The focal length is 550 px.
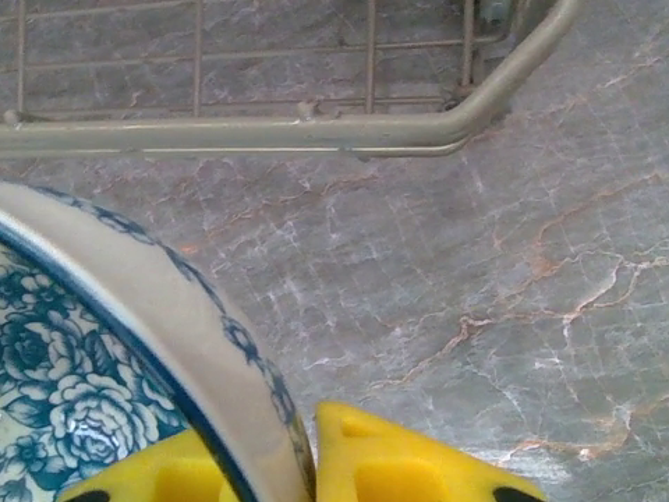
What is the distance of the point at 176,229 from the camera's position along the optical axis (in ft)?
1.020

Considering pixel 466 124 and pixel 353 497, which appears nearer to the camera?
pixel 353 497

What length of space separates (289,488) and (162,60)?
0.971 ft

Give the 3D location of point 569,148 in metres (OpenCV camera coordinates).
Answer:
(0.114, -0.050, 0.270)

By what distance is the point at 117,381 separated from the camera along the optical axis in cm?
10.7

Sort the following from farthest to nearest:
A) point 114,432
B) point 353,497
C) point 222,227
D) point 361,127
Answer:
point 222,227, point 361,127, point 114,432, point 353,497

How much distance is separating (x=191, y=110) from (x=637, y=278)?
24.7 centimetres

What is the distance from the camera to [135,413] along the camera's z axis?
0.352 ft

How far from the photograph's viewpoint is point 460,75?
0.909 ft

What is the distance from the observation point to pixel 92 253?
5.9cm

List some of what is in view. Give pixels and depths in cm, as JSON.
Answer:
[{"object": "bowl", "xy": [126, 299], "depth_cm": 5.6}]

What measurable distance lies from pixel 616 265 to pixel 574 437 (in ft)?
0.281

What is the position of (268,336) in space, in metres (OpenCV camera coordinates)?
(-0.037, 0.047, 0.304)

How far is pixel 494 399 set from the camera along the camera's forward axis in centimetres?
28.2

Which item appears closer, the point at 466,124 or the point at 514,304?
the point at 466,124

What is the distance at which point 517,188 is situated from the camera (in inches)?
10.84

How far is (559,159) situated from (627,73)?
0.165 feet

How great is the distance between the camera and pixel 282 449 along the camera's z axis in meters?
0.066
